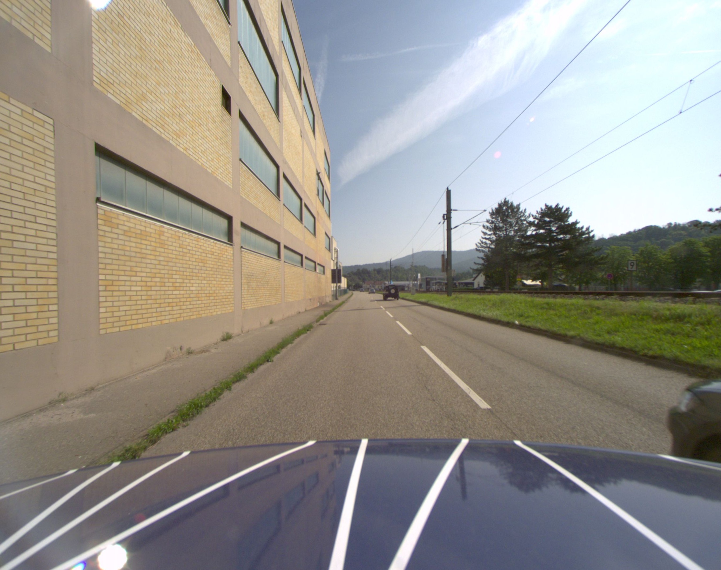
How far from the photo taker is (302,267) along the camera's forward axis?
1983cm

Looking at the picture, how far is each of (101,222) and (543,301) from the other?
14.0m

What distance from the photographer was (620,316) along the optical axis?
776cm

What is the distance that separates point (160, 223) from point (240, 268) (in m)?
3.71

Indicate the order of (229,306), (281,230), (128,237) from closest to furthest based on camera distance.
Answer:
(128,237) < (229,306) < (281,230)

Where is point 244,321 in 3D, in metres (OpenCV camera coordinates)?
(-3.92, 1.25, 10.14)

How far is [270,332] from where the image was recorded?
1124cm

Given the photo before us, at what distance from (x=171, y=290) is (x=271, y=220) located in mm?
7478

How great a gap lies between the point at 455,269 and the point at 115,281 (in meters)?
24.4

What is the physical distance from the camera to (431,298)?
90.2 ft

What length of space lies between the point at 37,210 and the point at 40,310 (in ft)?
4.15

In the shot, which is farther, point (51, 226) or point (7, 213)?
point (51, 226)

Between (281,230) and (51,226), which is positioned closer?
(51,226)

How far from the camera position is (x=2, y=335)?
343 centimetres

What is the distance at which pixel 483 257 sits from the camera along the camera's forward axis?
2058 inches

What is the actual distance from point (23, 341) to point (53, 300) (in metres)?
0.59

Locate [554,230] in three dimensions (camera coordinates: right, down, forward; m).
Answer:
(25.29, -7.09, 38.29)

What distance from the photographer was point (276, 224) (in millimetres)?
13941

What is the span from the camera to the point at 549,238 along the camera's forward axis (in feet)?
121

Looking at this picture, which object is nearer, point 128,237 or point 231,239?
point 128,237

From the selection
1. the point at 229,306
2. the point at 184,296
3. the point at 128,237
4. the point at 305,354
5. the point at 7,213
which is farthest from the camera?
the point at 229,306

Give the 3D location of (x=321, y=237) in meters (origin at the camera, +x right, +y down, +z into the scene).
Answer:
(-3.58, -4.44, 27.93)

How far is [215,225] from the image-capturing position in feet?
28.0
